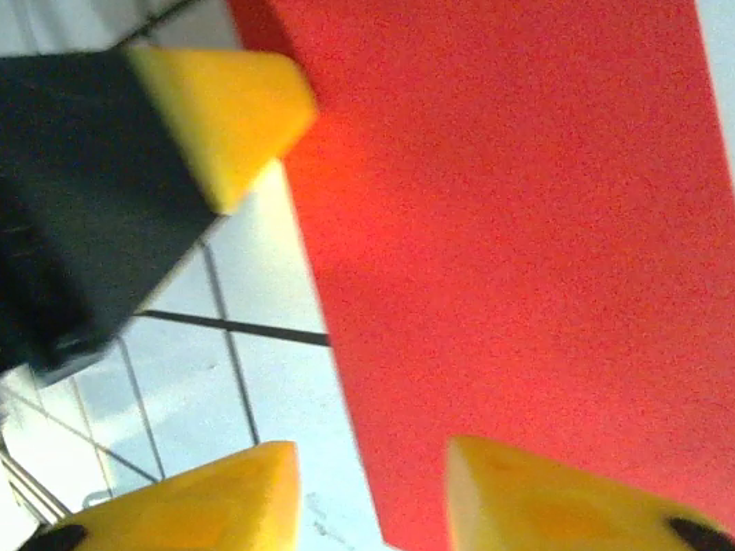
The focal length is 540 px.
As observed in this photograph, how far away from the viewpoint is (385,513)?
161 mm

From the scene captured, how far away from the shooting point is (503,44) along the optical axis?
0.096 m

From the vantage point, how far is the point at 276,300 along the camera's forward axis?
16.5 cm

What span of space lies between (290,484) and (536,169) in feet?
0.228

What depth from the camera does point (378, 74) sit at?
11.5 cm

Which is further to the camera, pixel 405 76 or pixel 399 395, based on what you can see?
pixel 399 395

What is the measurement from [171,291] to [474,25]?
6.18 inches

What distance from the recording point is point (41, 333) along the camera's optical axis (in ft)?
0.361

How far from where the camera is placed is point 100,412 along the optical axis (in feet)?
1.045

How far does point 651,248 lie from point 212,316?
0.148 meters

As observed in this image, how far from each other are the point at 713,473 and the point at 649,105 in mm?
64

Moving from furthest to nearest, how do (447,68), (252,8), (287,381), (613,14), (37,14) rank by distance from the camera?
(37,14) → (287,381) → (252,8) → (447,68) → (613,14)

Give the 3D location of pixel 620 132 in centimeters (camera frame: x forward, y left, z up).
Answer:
(8.8, -4.1, 2.3)

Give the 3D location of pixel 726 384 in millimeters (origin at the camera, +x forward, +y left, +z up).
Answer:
(89, -58, -18)

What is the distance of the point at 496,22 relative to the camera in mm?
95

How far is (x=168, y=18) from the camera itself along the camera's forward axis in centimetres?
15.8

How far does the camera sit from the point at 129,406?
0.922 feet

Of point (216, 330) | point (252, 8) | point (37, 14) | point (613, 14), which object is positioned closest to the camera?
point (613, 14)

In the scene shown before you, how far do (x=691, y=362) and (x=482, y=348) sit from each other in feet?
0.133

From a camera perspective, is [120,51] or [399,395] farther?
[399,395]

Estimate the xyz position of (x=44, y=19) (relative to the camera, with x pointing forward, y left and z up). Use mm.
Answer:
(213, 130, 103)

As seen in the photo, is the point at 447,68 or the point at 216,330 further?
the point at 216,330

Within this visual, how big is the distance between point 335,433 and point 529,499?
0.339 ft
